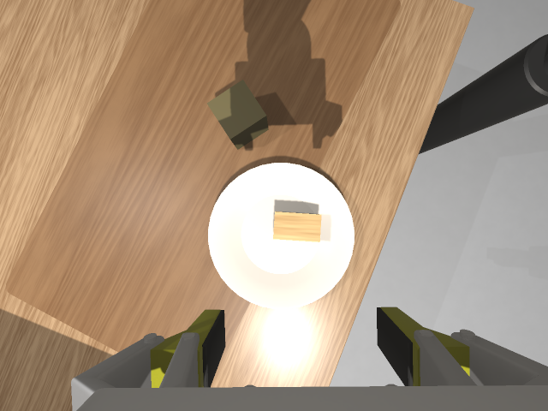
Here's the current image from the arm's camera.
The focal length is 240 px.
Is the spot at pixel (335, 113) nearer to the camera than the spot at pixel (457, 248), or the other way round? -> the spot at pixel (335, 113)
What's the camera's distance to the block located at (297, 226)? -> 32.4 cm
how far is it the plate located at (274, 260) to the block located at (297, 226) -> 6.7 cm
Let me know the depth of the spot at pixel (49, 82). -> 36.9 cm
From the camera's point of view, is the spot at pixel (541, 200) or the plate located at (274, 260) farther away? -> the spot at pixel (541, 200)
